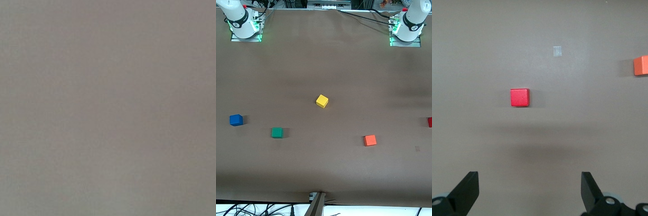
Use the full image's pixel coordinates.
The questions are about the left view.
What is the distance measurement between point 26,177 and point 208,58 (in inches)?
13.37

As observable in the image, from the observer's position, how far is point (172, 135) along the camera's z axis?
2.186 ft

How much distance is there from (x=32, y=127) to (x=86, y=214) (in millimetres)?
171

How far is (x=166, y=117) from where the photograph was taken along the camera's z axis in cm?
65.6

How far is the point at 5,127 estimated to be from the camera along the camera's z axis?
68.1 centimetres

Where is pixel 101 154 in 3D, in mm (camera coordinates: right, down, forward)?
(-9, 71, 687)

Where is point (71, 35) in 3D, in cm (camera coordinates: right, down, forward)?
(-5.2, -10.5, 61.8)

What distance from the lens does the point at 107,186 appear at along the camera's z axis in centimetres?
70.7

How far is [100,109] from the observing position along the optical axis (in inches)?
25.92

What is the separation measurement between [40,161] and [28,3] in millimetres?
247

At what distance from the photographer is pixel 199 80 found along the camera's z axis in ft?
2.07

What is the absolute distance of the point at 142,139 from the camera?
672 millimetres

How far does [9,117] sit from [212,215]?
0.36 meters

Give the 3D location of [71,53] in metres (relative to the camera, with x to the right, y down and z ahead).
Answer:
(-0.053, -0.080, 0.629)

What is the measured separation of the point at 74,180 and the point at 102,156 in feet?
0.20

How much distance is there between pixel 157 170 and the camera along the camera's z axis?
2.268 feet

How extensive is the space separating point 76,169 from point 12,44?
0.22 meters

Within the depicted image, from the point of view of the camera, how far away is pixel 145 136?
0.67 meters
